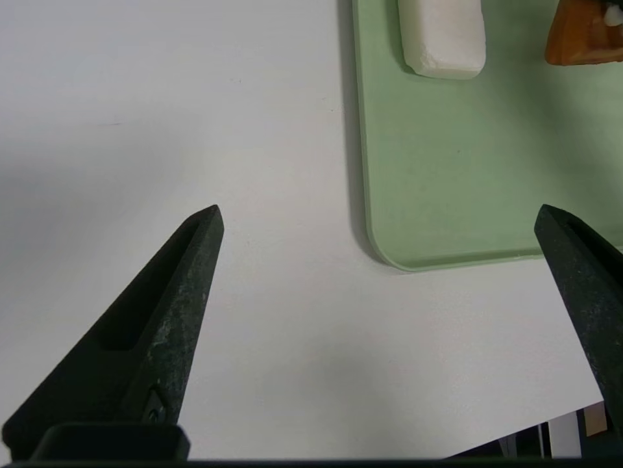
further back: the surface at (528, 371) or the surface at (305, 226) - the surface at (528, 371)
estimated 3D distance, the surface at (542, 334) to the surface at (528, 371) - 1.3 in
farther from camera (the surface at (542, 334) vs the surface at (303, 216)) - the surface at (542, 334)
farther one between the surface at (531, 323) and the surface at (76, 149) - the surface at (531, 323)
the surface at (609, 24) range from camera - 11.1 in
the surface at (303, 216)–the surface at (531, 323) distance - 8.7 in
